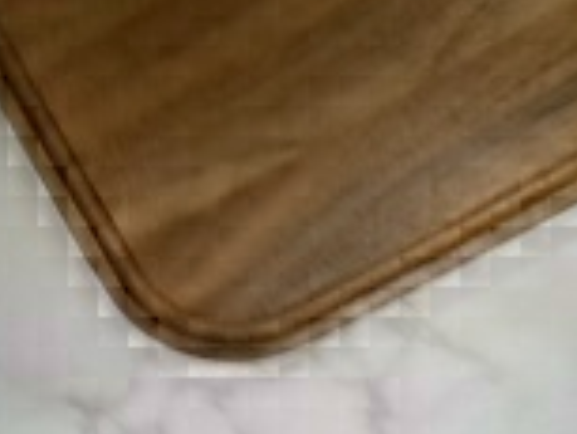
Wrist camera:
point-to-point distance the surface at column 201, row 254–the surface at column 58, row 190 (inches)	2.4
point-to-point distance the surface at column 224, row 194–the surface at column 382, row 401 (inches)	3.9
point-to-point distance the surface at column 220, row 405–the surface at column 507, row 32 (inches)	6.9
estimated depth of the surface at column 224, row 194 (inches)	17.1
depth of the surface at column 382, row 401 (inches)	17.5
